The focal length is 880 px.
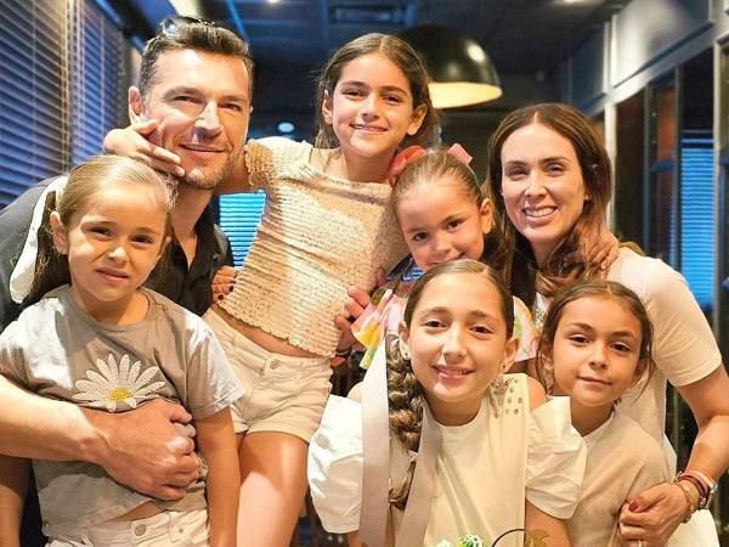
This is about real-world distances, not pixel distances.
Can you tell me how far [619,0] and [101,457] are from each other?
5.24 m

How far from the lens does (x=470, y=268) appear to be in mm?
1650

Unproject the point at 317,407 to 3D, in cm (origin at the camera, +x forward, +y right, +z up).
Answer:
(203, -11, -31)

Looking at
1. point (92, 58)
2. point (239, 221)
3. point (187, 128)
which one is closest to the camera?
point (187, 128)

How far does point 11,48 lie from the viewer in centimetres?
367

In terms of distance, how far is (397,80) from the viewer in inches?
82.9

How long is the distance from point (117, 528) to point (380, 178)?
105cm

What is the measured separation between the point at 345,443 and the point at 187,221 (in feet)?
2.35

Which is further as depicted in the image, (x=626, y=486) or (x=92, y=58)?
(x=92, y=58)

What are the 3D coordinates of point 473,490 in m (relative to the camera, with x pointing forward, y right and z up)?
(1.60, 0.20, -0.39)

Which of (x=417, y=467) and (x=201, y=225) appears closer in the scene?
(x=417, y=467)

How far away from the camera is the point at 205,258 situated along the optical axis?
206 cm

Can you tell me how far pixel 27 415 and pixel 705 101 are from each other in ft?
13.8

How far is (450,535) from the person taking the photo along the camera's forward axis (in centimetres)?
160

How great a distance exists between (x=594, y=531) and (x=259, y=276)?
966 mm

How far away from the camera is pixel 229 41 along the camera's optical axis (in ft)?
6.60

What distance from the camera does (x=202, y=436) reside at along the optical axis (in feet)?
5.46

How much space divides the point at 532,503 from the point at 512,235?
0.69 m

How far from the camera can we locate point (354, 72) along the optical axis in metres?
2.11

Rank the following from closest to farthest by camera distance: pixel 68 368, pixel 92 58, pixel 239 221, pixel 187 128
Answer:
1. pixel 68 368
2. pixel 187 128
3. pixel 239 221
4. pixel 92 58

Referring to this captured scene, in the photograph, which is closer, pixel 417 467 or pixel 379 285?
pixel 417 467

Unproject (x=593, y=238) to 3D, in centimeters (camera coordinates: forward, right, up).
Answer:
(194, 50, 8)

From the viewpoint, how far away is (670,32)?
5.15 meters
